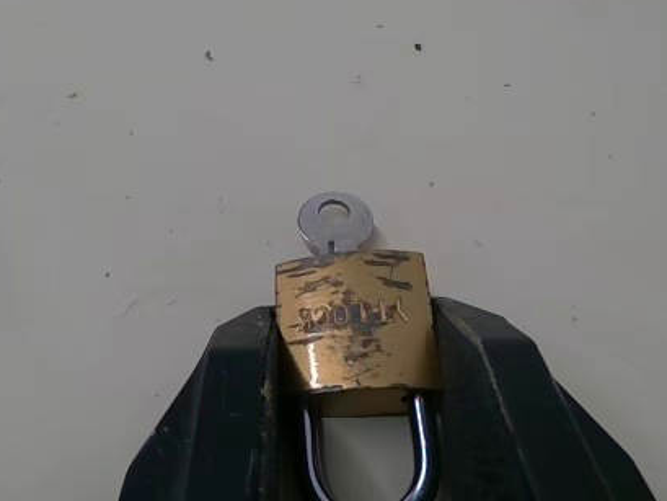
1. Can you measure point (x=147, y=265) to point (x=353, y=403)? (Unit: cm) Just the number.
4.8
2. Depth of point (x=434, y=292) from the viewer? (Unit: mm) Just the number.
118
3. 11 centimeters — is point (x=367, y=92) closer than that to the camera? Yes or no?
No.
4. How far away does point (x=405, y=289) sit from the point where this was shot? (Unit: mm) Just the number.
97
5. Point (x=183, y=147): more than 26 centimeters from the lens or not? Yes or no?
No.
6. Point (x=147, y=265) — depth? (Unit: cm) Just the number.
11.6
